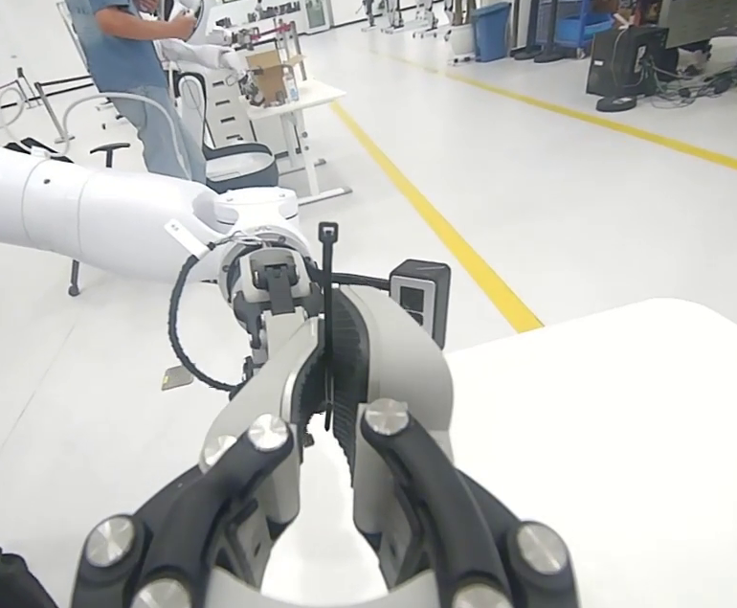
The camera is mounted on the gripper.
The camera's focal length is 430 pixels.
How far does the camera sit from the spot at (334, 506) in meters?
0.41
Give the depth of the spot at (509, 268) relative to the camera. Answer in meters.
1.85
Looking at this photo, is the spot at (652, 97) or the spot at (46, 500) farther from where the picture was taken?
spot at (652, 97)
Can you see whether the spot at (653, 17) or the spot at (89, 336) is farther from the camera?
spot at (653, 17)
